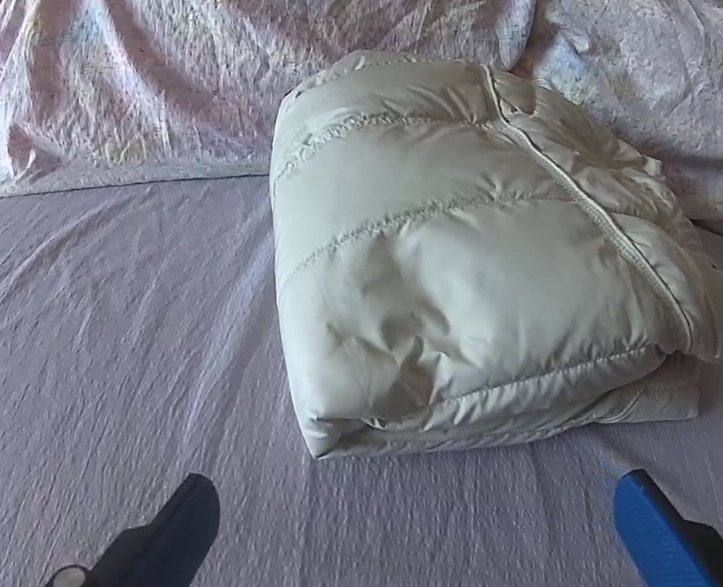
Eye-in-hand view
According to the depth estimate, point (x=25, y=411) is 239 mm from the camera.
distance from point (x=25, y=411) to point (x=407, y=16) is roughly 439 mm
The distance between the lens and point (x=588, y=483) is 237 mm.
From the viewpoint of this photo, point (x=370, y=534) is 215 mm away.
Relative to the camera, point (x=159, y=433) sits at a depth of 245 mm.
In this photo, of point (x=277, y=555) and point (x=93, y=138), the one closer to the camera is point (x=277, y=555).
